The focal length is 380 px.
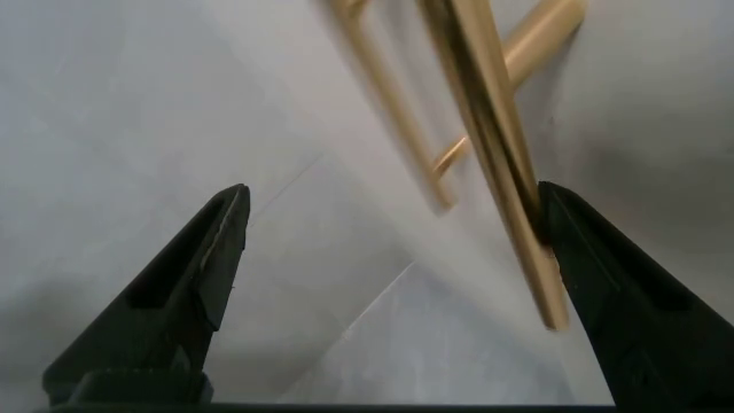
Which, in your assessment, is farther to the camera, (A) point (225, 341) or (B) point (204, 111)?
(A) point (225, 341)

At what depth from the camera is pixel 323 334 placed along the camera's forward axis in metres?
0.828

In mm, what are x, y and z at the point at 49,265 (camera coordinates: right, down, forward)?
(-421, 80, 506)

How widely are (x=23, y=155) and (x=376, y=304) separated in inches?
24.85

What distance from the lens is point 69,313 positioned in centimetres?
54.4

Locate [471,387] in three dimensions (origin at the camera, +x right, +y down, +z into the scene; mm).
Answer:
(181, 305, 635)

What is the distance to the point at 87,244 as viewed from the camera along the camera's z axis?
517mm

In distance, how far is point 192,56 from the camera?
476mm

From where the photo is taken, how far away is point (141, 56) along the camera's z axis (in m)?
0.451

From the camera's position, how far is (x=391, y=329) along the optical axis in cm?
76.8

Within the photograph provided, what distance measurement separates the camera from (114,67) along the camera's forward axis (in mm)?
443

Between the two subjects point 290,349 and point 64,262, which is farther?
point 290,349

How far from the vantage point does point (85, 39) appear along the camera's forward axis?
420 mm

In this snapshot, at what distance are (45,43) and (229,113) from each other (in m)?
0.203

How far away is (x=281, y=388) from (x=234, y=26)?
0.712 metres

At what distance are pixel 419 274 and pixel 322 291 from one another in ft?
0.687

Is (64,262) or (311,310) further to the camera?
(311,310)

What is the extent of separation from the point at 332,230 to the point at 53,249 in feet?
1.343

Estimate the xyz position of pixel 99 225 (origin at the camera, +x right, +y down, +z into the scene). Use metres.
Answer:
(-0.360, 0.026, 0.512)

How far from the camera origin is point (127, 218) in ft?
1.728

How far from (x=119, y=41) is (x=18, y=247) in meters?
0.292
